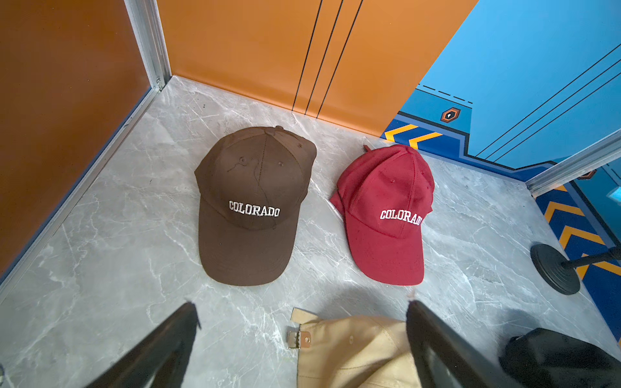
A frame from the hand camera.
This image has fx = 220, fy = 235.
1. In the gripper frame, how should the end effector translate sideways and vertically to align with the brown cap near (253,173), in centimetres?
7.0 centimetres to the left, 2.8 centimetres down
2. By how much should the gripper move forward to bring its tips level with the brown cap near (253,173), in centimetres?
21.7 centimetres
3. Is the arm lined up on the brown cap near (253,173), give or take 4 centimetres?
No
